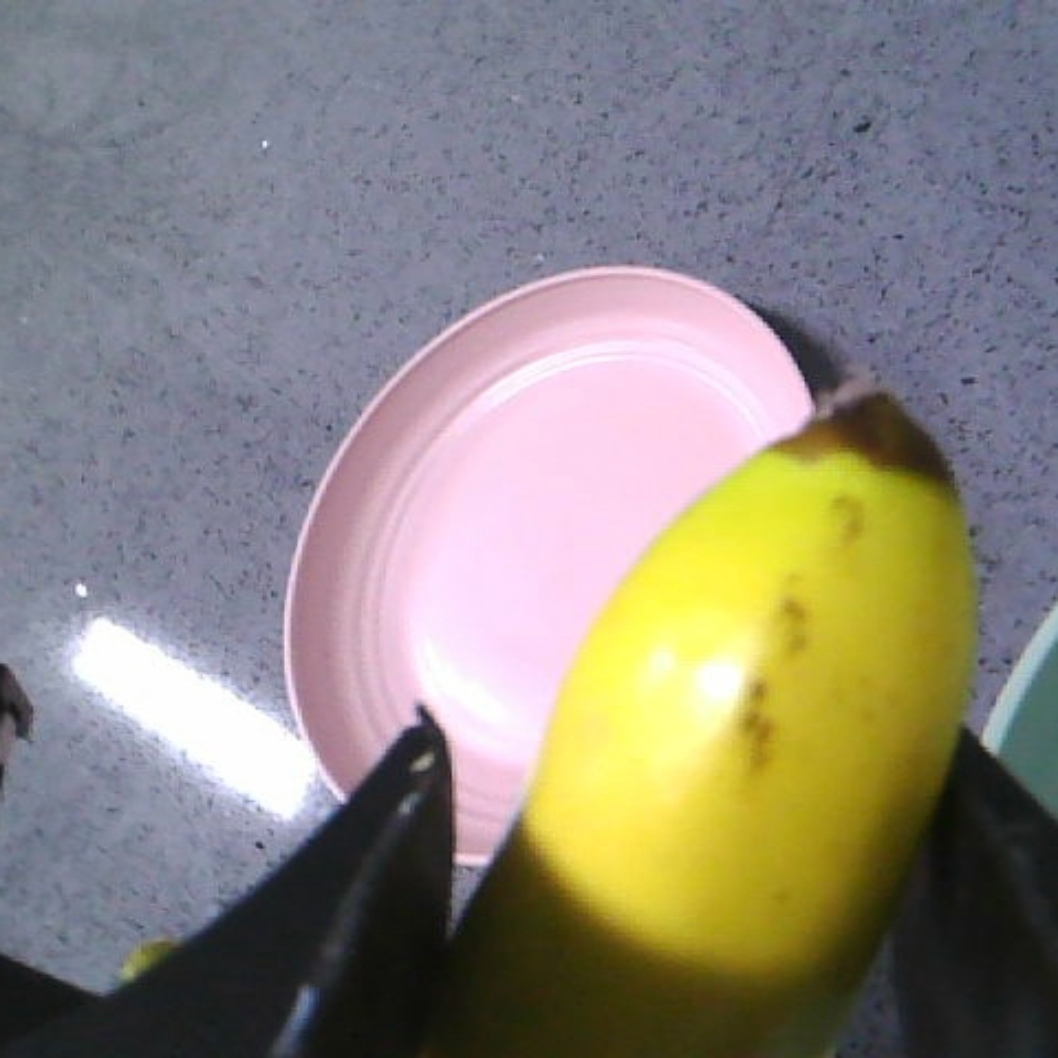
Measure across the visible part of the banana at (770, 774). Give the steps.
Physical span ≈ 3.3 cm
Opposite edges: (563, 684), (918, 839)
Span in the image = sqrt((918 - 563)^2 + (839 - 684)^2) = 387 px
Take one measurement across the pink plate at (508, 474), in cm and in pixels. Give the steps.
Physical span ≈ 19.6 cm
Opposite edges: (325, 775), (683, 278)
Span in the image = sqrt((683 - 325)^2 + (775 - 278)^2) = 613 px
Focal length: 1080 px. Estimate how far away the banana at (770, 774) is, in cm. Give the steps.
Depth = focal length * physical span / span in the image = 1080 * 3.3 / 387 = 9.2 cm
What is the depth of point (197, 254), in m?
0.553
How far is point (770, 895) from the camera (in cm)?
8.6
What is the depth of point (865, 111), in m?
0.388
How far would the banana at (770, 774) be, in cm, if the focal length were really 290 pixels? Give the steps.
Depth = focal length * physical span / span in the image = 290 * 3.3 / 387 = 2.5 cm
